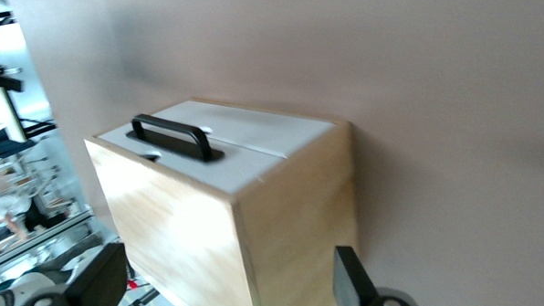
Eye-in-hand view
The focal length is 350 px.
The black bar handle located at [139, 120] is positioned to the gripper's left.
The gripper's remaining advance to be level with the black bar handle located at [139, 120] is 33 cm.
